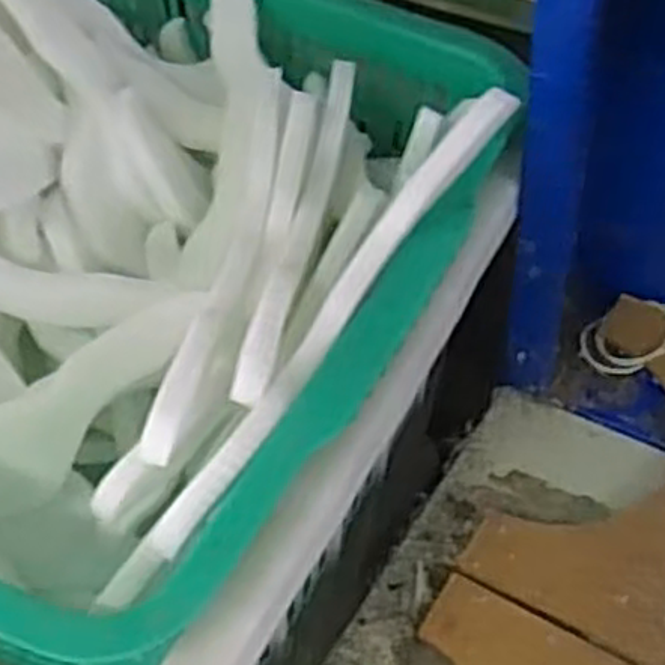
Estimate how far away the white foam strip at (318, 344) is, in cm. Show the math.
Opposite edges: (502, 88), (102, 609)
Real size: about 28.7 cm
Apparent size = sqrt((502 - 102)^2 + (609 - 88)^2) = 657 px
Focal length: about 1050 px
Distance = focal length * real size / apparent size = 1050 * 28.7 / 657 = 45.9 cm
